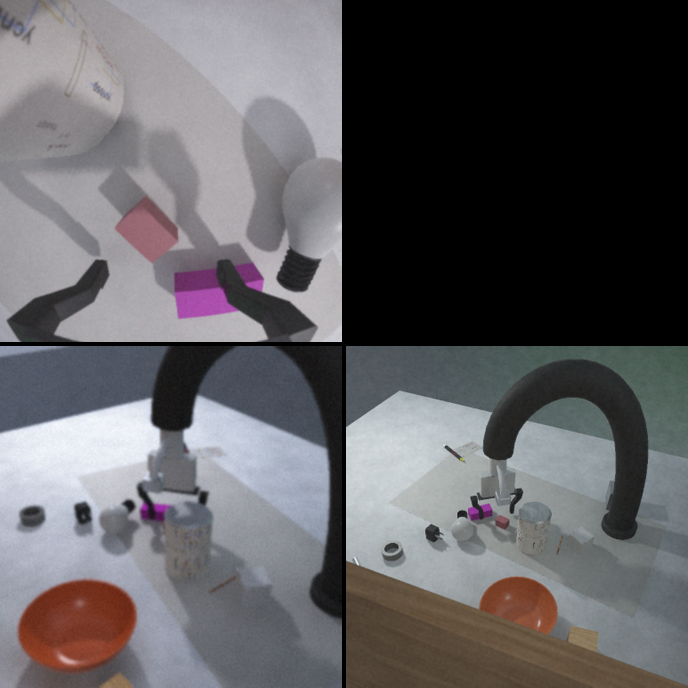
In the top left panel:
what is distance of the can @ (22, 77) to the camera
[A] 1.8 centimeters [B] 0.5 centimeters [C] 3.3 centimeters [D] 0.9 centimeters
-> C
I need to know which is nearer the camera, the block @ (207, 291) or the bulb @ (317, 218).
[A] the bulb [B] the block
-> A
Quick check: how far is the can @ (22, 77) from the bulb @ (317, 218)?
[A] 12.2 centimeters [B] 6.5 centimeters
-> A
From the camera's viewpoint, is the point at (6, 190) closer in than the point at (137, 221)?
[A] Yes [B] No
-> B
Could you work out the distance between the block @ (207, 291) and the point at (324, 145)?
[A] 7.8 centimeters [B] 13.3 centimeters [C] 4.5 centimeters
-> B
What's the depth of the point at (335, 275) in this frame?
[A] 12.8 centimeters [B] 7.1 centimeters [C] 22.9 centimeters
-> A
Please give distance of the point at (220, 118) from the point at (335, 275).
[A] 9.1 centimeters [B] 4.4 centimeters [C] 18.7 centimeters [D] 2.1 centimeters
-> C
Estimate, in the real 3D scene, the distance from the point at (142, 288) to the point at (256, 147).
[A] 19.2 centimeters [B] 12.8 centimeters
-> B
